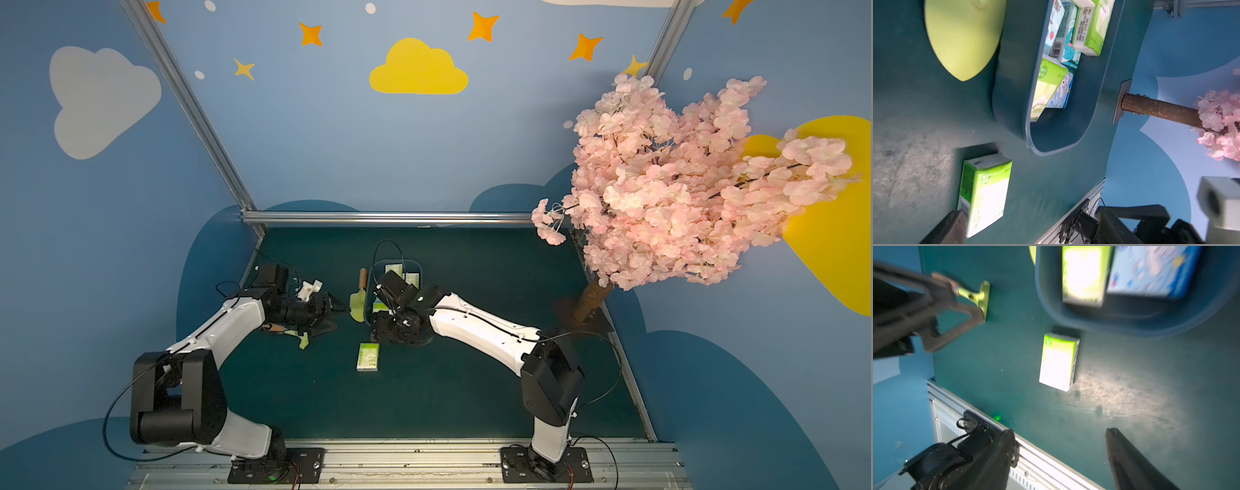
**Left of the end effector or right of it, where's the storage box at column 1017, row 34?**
Left.

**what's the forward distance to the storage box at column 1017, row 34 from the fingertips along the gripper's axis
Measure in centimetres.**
Approximately 10.9 cm.

